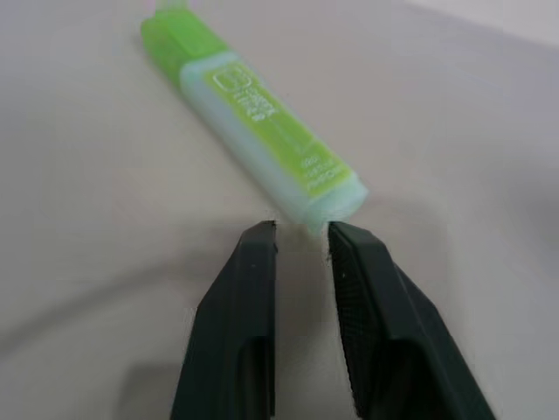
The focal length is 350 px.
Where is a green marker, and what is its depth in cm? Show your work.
Position in the image: (254, 118)
Opposite edges: (223, 141), (271, 94)
Size in pixels = √((271 - 223)² + (141 - 94)²) = 67 px
Real size ≈ 2.4 cm
Depth = focal length · real size / size in pixels = 350 · 2.4 / 67 = 12.5 cm
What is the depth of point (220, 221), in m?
0.11
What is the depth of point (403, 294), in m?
0.07
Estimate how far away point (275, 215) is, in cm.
11.4
